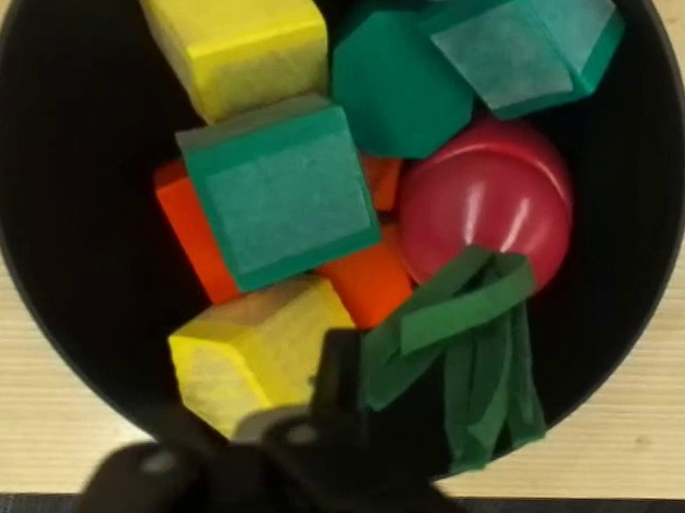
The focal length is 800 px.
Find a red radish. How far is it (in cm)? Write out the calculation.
Position in the image: (488, 203)
Opposite edges: (398, 196), (573, 206)
Size in the image = sqrt((573 - 398)^2 + (206 - 196)^2) = 175 px
Real size ≈ 4.9 cm
Depth = focal length * real size / size in the image = 800 * 4.9 / 175 = 22.4 cm
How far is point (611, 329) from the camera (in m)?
0.22
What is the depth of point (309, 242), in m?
0.20
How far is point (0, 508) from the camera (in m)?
1.45
